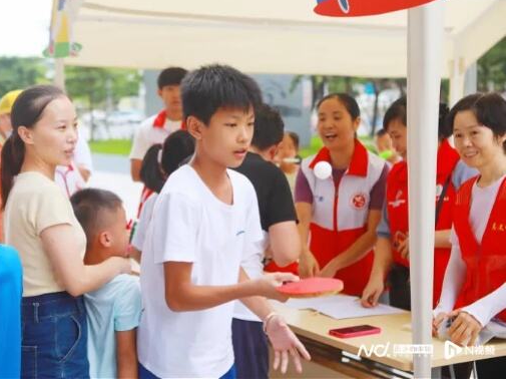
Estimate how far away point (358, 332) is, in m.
2.27
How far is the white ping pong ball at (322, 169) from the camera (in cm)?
286.5
